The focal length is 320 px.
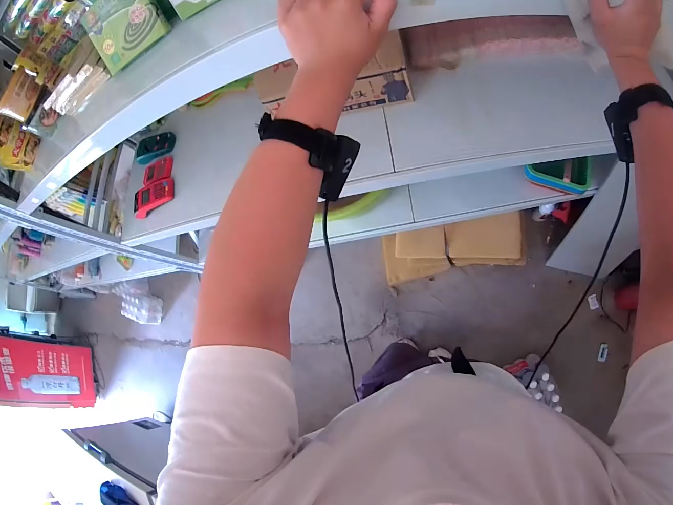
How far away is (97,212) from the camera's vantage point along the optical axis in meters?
0.808

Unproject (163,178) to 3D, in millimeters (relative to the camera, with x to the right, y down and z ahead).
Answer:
(-518, -213, 816)

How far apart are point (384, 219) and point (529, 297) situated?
0.879 meters

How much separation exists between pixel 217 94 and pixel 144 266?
3.221 feet

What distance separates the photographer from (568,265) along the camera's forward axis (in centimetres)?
117.1

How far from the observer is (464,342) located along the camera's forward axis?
129.7cm

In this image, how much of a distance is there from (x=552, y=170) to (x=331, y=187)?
753mm

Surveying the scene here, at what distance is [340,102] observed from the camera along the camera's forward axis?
26.7 cm

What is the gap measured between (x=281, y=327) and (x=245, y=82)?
2.594ft

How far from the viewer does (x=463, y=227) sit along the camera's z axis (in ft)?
4.191

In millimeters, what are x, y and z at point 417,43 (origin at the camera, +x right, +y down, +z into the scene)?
(189, -504, 617)

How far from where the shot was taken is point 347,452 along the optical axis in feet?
0.732

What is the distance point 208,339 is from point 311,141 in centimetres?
18.6

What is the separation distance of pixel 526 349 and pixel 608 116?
1315 millimetres

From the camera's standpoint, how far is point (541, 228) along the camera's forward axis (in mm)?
1232

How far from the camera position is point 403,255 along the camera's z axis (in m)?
1.320

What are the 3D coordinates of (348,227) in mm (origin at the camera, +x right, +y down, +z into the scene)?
(38, -77, 975)

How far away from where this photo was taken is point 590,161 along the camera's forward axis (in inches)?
26.48
